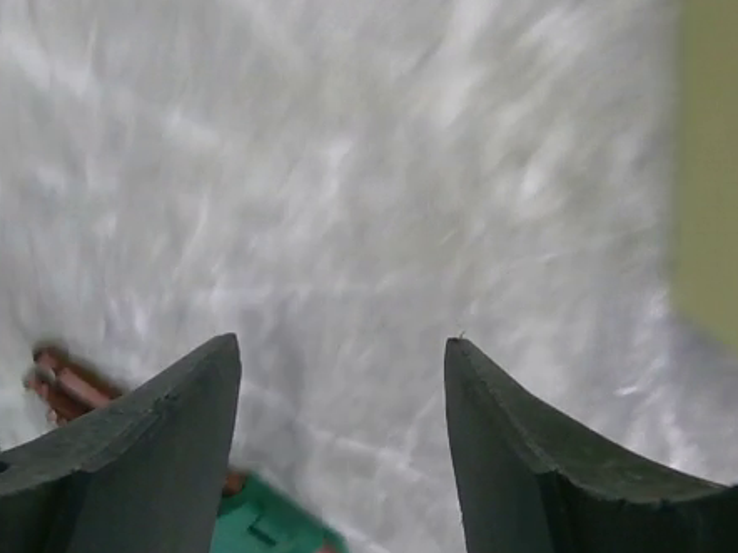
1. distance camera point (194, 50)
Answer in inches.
Approximately 8.6in
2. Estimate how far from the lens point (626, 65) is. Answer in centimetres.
Approximately 24.6cm
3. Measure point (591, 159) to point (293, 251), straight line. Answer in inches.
Approximately 4.9in
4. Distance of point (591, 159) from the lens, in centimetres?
Approximately 26.0cm
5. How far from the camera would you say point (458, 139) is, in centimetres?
Approximately 24.7cm
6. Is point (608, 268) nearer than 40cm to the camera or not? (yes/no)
Yes
